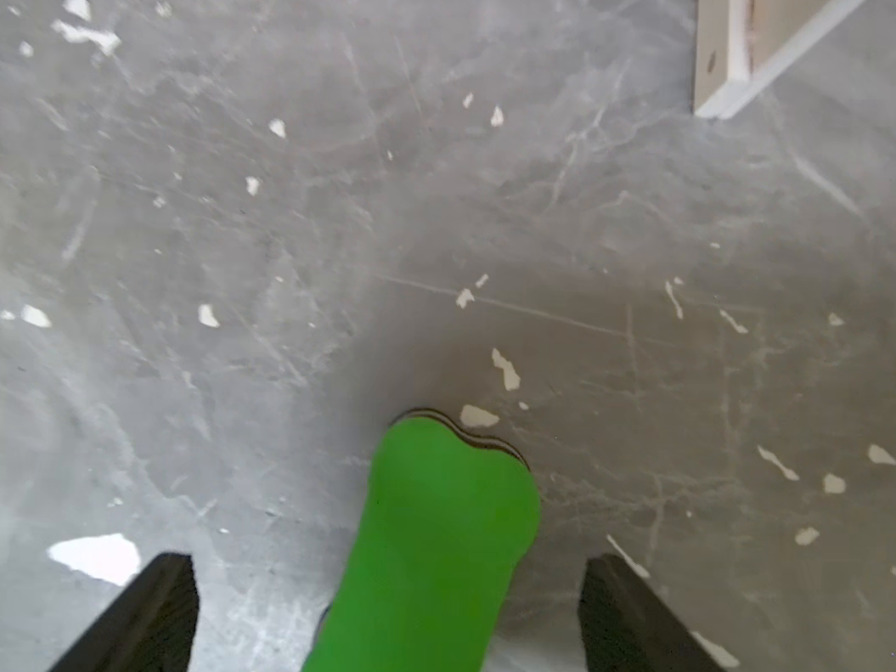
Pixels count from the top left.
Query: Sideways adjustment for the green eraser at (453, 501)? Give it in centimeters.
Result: right 1.7
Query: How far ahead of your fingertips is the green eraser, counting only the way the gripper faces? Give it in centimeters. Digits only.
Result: 3.2
